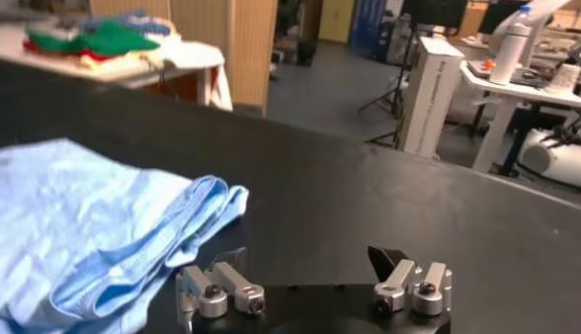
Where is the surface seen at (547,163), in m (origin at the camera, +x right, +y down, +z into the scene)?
(1.814, -0.024, 2.251)

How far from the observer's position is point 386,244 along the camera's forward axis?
346 millimetres

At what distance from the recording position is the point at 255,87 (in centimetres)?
276.5

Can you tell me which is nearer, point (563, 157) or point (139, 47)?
point (139, 47)

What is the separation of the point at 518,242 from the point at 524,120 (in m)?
1.97

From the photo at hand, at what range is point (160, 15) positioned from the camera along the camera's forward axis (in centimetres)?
228.1

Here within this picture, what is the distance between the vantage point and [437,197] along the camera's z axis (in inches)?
17.27

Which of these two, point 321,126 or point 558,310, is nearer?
point 558,310

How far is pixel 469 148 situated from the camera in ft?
9.04

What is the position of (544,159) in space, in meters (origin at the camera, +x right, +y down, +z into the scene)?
(1.809, -0.053, 2.272)

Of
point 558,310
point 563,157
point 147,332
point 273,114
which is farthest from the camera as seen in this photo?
point 273,114

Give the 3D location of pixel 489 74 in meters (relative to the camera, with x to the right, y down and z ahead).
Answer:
(0.749, -0.347, 1.216)

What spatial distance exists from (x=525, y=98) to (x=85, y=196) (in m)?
1.29

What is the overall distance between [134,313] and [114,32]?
103.0 cm

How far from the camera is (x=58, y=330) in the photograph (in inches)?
8.53

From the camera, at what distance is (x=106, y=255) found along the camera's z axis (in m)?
0.25

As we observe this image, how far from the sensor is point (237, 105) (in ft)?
9.35

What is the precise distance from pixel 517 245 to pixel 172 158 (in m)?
0.45

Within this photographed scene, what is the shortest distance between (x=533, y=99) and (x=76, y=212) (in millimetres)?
1297

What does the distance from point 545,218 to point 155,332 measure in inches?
18.72

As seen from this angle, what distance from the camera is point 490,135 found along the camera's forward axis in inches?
51.35

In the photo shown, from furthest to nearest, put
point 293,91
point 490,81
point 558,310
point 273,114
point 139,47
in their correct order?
point 293,91, point 273,114, point 490,81, point 139,47, point 558,310

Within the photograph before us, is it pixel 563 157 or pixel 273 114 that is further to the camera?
pixel 273 114
